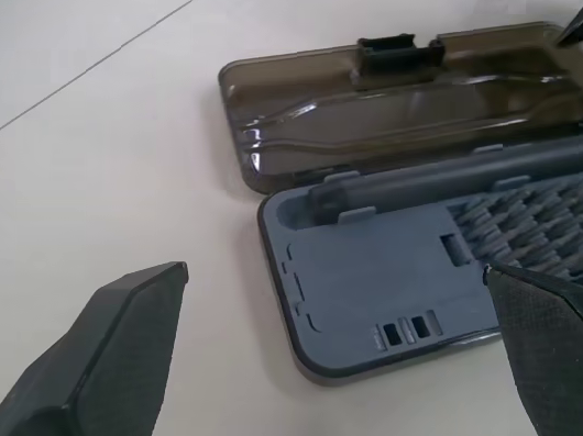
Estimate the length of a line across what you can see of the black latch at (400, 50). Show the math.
Actual span ~ 2.0 cm
Endpoints: (399, 35), (403, 70)
Span in the image = sqrt((403 - 399)**2 + (70 - 35)**2) = 35 px
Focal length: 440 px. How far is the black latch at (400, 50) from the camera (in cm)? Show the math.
Depth = focal length * actual span / span in the image = 440 * 2.0 / 35 = 25.1 cm
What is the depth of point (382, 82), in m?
0.23
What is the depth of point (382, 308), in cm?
15.7
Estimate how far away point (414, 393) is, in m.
0.14
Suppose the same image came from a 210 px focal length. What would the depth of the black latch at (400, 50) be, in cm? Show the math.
Depth = focal length * actual span / span in the image = 210 * 2.0 / 35 = 12.0 cm
